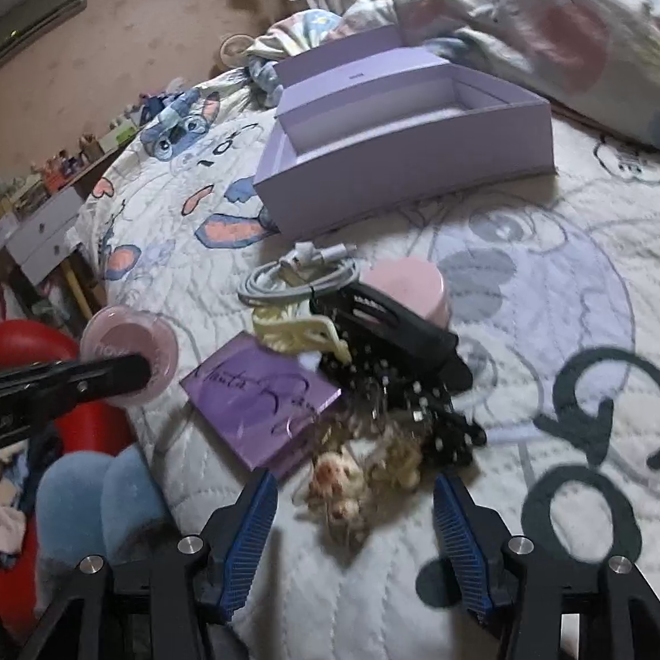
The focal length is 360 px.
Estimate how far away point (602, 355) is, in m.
0.137
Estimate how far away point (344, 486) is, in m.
0.109
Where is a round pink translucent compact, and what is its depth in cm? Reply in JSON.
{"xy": [411, 280], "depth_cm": 17.3}
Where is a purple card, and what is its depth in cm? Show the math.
Pixel: (254, 395)
Edge pixels: (221, 437), (301, 366)
Apparent size = √((301 − 221)² + (437 − 366)²) = 107 px
Physical size ≈ 4.8 cm
Distance from the camera = focal length × physical size ÷ apparent size = 360 × 4.8 ÷ 107 = 16.1 cm
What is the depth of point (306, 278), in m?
0.217
